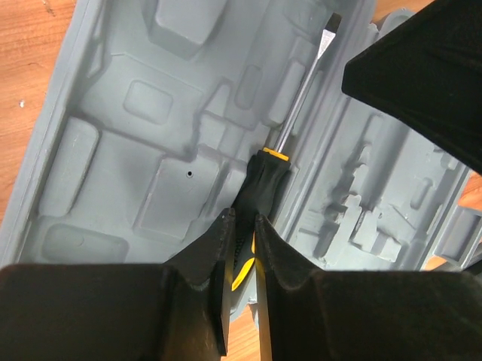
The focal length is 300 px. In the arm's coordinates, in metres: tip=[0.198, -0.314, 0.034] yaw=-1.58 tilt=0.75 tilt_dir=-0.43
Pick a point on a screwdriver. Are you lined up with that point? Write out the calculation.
Screwdriver: at (268, 167)
Going straight down, the gripper lands at: (244, 219)
Offset right in the picture ≈ 0.012 m
Offset up in the picture ≈ 0.027 m
Picture right, in the arm's axes = (cos(yaw), sin(yaw)) = (cos(-1.58), sin(-1.58)) = (-0.009, -1.000)
Picture up, in the arm's axes = (-sin(yaw), cos(yaw)) = (1.000, -0.009)
Move = offset right × picture right + offset up × picture up = 0.012 × (-0.009, -1.000) + 0.027 × (1.000, -0.009) = (0.027, -0.012) m
New position = tip + move = (0.198, -0.314) + (0.027, -0.012) = (0.225, -0.326) m
Distance to move = √(0.027² + (-0.012)²) = 0.030 m
Lined up (within 0.02 m)? 0.030 ≥ 0.02, so no
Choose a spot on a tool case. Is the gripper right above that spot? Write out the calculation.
Tool case: at (169, 89)
Going straight down, the gripper lands at: (244, 219)
Offset right in the picture ≈ -0.034 m
Offset up in the picture ≈ 0.063 m
Picture right, in the arm's axes = (cos(yaw), sin(yaw)) = (cos(-1.58), sin(-1.58)) = (-0.009, -1.000)
Picture up, in the arm's axes = (-sin(yaw), cos(yaw)) = (1.000, -0.009)
Move = offset right × picture right + offset up × picture up = -0.034 × (-0.009, -1.000) + 0.063 × (1.000, -0.009) = (0.063, 0.033) m
New position = tip + move = (0.198, -0.314) + (0.063, 0.033) = (0.261, -0.281) m
Distance to move = √(0.063² + 0.033²) = 0.071 m
Lined up (within 0.02 m)? 0.071 ≥ 0.02, so no
